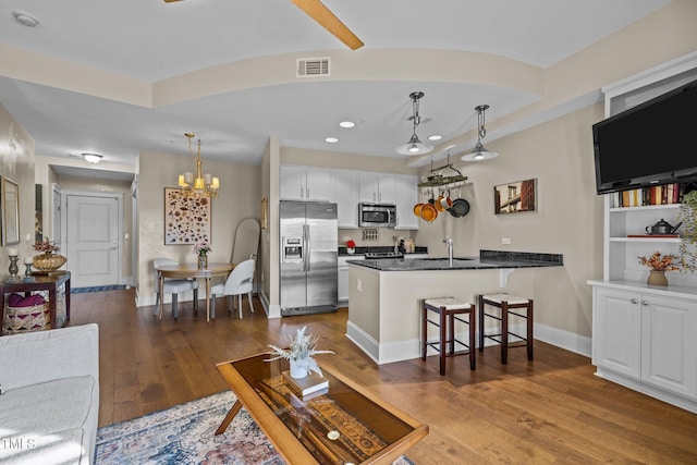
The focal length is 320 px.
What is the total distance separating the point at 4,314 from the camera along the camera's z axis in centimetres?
333

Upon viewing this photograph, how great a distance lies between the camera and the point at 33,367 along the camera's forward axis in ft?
5.58

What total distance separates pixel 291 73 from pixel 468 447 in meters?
3.19

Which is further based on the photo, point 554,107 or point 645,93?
point 554,107

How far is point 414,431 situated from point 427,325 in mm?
2047

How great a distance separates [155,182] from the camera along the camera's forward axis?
5508mm

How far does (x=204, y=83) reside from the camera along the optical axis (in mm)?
3248

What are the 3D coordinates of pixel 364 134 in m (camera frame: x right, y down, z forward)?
(0.22, -1.38, 4.55)

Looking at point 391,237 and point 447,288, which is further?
point 391,237

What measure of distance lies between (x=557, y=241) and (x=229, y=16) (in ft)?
12.6

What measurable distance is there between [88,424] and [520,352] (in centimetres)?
359

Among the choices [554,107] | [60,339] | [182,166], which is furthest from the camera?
[182,166]

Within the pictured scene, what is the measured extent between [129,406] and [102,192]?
6.88 meters

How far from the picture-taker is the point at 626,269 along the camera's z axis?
113 inches

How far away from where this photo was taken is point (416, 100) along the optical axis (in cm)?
335

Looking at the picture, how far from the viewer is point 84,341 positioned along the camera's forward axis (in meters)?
1.85

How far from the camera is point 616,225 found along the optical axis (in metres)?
2.86

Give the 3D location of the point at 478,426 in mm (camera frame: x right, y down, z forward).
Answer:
(838, 1248, 2078)

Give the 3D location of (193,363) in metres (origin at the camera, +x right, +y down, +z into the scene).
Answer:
(-1.47, 1.24, 3.06)

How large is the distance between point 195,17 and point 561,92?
3.38m

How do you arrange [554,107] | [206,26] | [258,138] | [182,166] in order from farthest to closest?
[182,166], [258,138], [554,107], [206,26]

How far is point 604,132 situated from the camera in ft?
8.92

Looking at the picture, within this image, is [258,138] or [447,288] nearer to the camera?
[447,288]
